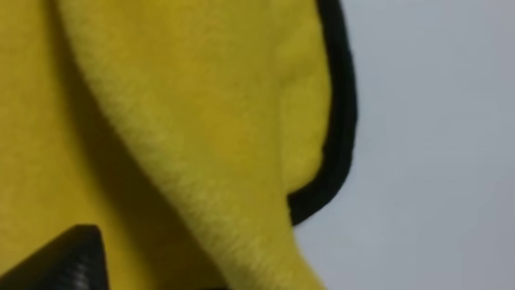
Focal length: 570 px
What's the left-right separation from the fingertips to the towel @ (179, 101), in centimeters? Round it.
3 cm left
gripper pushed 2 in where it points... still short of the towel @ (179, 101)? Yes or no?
No
